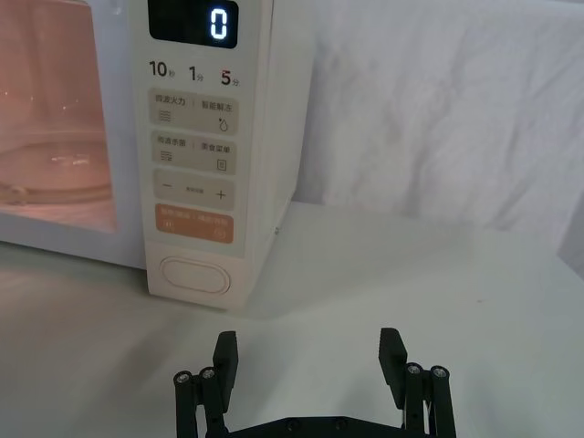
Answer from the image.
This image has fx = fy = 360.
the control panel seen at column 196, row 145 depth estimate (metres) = 0.232
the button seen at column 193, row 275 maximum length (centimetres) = 5.6
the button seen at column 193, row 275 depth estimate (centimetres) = 27.9
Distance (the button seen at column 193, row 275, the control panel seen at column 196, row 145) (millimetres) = 103
